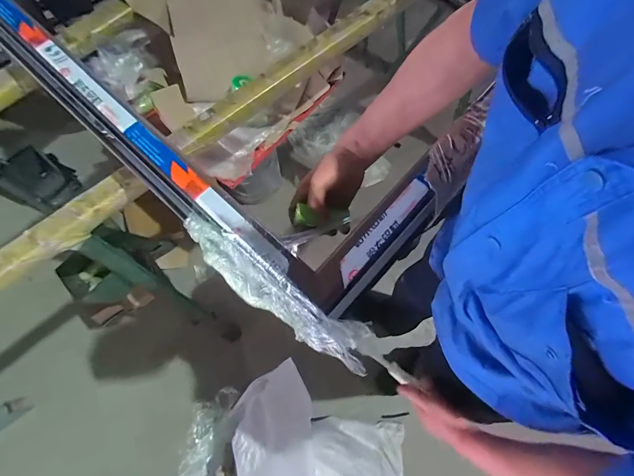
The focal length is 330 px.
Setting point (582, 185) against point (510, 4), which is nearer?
point (582, 185)

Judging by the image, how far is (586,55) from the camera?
0.221m

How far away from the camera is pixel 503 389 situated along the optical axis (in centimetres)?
45.5

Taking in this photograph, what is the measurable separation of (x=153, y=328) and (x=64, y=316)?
53.6cm

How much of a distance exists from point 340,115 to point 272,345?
1.130 m

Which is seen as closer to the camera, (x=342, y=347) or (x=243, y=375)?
(x=342, y=347)

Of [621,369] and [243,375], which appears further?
[243,375]

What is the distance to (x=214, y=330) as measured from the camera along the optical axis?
1.236m

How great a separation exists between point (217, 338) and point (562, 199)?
122.0 cm

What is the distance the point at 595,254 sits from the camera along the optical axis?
201 millimetres

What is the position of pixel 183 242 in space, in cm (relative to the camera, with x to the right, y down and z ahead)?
(-55.8, 1.9, 137.6)

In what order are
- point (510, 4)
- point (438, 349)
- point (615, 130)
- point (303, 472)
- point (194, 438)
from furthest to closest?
1. point (194, 438)
2. point (303, 472)
3. point (438, 349)
4. point (510, 4)
5. point (615, 130)

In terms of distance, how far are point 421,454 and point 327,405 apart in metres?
0.915

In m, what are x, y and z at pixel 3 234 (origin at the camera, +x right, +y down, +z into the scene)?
(-1.833, -0.020, 1.924)

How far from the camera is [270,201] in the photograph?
56.65 inches

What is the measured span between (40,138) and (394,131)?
204.2cm

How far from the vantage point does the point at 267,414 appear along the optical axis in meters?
0.991

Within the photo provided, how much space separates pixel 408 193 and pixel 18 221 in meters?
2.408

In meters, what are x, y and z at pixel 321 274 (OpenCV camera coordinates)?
(0.005, 0.044, 0.397)

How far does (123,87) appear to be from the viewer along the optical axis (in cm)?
88.5

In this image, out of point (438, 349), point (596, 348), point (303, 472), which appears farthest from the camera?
point (303, 472)

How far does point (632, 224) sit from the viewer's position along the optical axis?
17.9cm

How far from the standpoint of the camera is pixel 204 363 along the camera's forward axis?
47.65 inches
